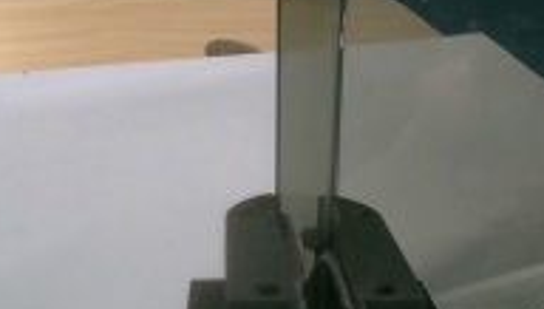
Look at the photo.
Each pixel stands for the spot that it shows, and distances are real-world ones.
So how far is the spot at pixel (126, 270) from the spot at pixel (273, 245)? 119 mm.
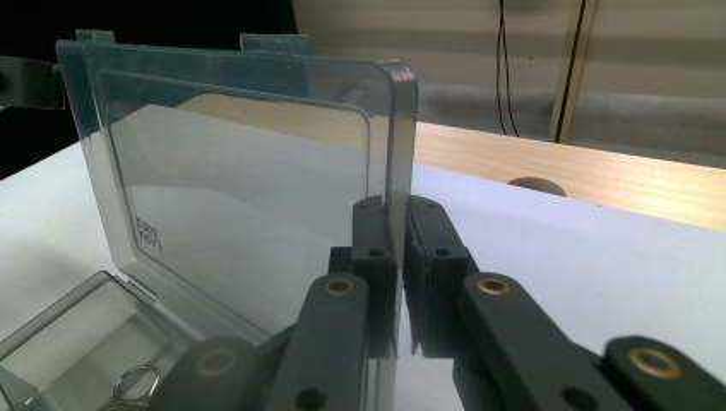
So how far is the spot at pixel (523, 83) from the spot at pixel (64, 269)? 1402 mm.
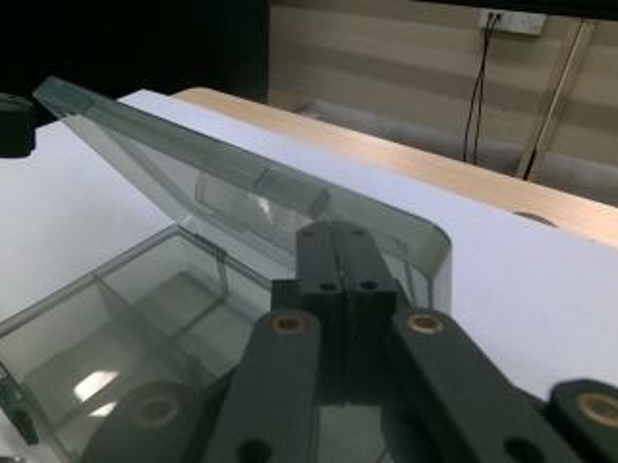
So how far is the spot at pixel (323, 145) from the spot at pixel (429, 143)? 1160 mm.
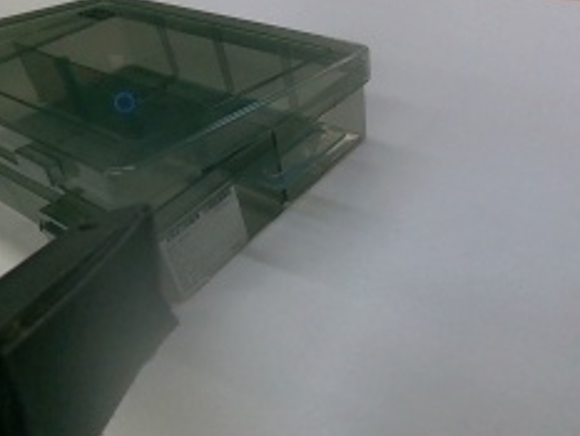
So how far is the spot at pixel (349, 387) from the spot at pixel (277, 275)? 57 mm.
